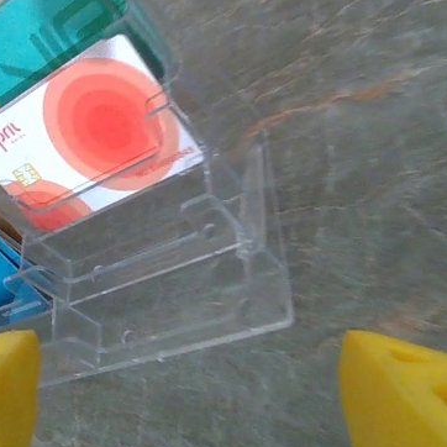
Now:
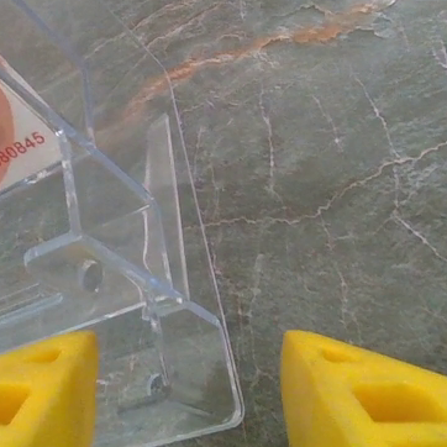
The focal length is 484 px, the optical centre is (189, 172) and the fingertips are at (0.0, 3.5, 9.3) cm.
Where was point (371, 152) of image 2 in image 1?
[393, 167]
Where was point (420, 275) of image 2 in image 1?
[415, 238]
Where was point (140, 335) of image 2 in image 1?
[235, 267]
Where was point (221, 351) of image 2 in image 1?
[282, 281]
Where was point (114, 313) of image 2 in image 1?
[220, 250]
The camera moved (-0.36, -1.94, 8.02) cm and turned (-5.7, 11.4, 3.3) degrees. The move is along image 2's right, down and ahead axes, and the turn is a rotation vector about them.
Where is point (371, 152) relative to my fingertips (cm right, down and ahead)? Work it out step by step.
Same point in image 1: (393, 167)
Lens distortion: small
With the camera's turn undone = (393, 167) rotated by (5.7, -11.4, -3.3) degrees = (286, 112)
Shift in x = 286 - 371 = -85 px
Pixels from centre = 286 - 189 = 97 px
Depth = (focal length * move right - pixels from centre * move ahead) / shift = (484 * (-0.36) - 97 * 8.02) / (-85) = (-174.24 - 777.94) / (-85) = -952.18 / (-85) = 11.2 cm
Right of the camera = (x - centre x) * depth / focal length = (371 - 189) * 11.2 / 484 = 4.2 cm
Down from the camera = (y - centre y) * depth / focal length = (152 - 172) * 11.2 / 484 = -0.5 cm
From the fingertips = (right, down, depth) - fingertips = (4.2, -0.5, 11.2) - (0.0, 3.5, 9.3) = (4.2, -4.0, 1.9) cm
Would closing now pinch that exact spot? no
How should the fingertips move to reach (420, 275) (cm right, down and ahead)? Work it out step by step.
Same point in image 1: (415, 238)
Lens distortion: small
With the camera's turn undone = (415, 238) rotated by (5.7, -11.4, -3.3) degrees = (307, 177)
Shift in x = 307 - 420 = -113 px
Pixels from centre = 307 - 189 = 118 px
Depth = (focal length * move right - pixels from centre * move ahead) / shift = (484 * (-0.36) - 118 * 8.02) / (-113) = (-174.24 - 946.36) / (-113) = -1120.6 / (-113) = 9.9 cm
Right of the camera = (x - centre x) * depth / focal length = (420 - 189) * 9.9 / 484 = 4.7 cm
Down from the camera = (y - centre y) * depth / focal length = (275 - 172) * 9.9 / 484 = 2.1 cm
From the fingertips = (right, down, depth) - fingertips = (4.7, 2.1, 9.9) - (0.0, 3.5, 9.3) = (4.7, -1.4, 0.6) cm
Would closing now pinch that exact spot? maybe
